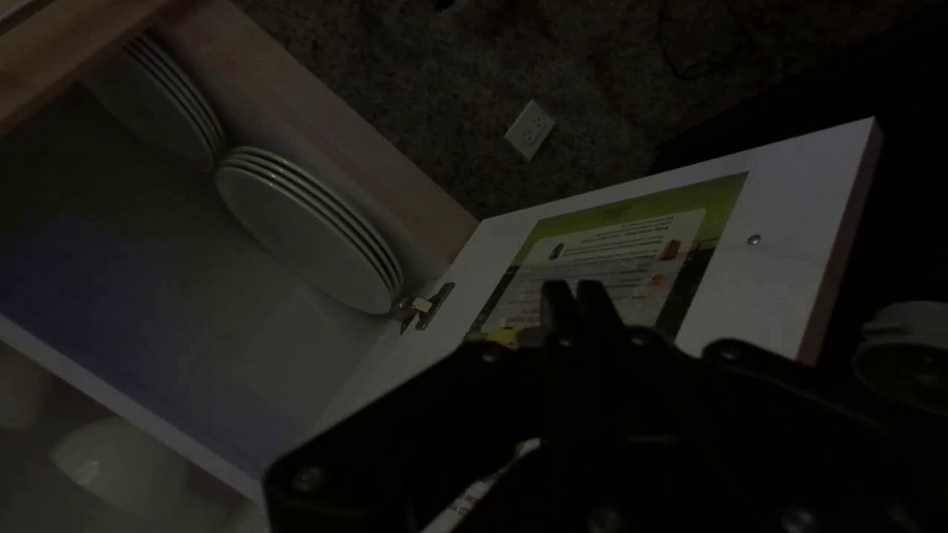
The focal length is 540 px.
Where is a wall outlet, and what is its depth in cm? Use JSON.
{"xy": [532, 131], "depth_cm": 105.7}
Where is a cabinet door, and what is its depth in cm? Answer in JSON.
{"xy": [808, 200], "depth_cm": 30.4}
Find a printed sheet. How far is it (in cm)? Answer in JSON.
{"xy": [615, 245], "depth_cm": 41.4}
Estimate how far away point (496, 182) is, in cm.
100.1
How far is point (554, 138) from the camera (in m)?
1.08
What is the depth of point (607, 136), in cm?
114.8
